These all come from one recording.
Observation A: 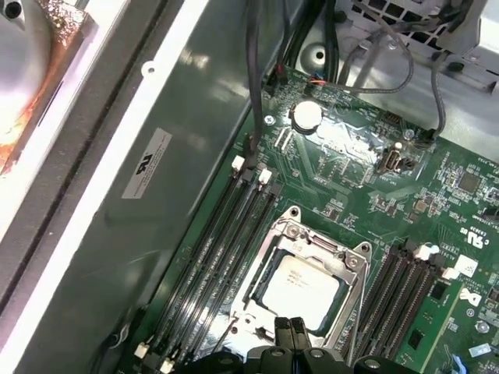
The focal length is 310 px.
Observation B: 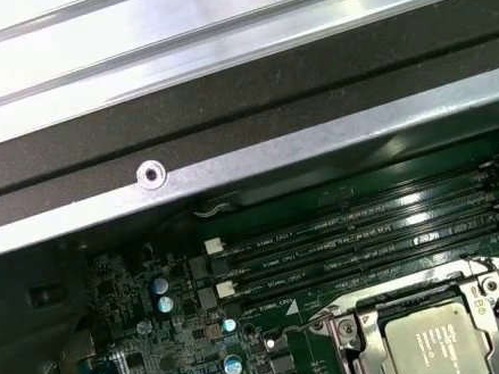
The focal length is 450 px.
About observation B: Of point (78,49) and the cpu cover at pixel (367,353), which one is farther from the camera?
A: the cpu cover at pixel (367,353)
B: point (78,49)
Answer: B
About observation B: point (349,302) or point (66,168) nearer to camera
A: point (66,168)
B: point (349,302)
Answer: A
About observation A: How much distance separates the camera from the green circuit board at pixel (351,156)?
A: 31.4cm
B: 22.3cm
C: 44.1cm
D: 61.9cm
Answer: B
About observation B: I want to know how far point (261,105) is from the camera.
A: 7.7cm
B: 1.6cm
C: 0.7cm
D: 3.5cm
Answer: A
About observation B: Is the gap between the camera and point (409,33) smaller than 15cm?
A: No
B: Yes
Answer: B
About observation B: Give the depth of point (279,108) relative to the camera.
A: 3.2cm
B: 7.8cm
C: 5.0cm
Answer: B
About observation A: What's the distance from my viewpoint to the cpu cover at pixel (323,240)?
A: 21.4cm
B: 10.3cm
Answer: A
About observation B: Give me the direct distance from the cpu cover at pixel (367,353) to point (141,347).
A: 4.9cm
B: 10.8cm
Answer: B
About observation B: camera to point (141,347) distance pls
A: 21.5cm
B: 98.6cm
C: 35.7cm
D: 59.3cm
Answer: A
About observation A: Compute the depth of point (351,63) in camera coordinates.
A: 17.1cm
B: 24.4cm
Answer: B
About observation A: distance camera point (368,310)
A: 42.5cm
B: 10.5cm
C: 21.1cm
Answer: C
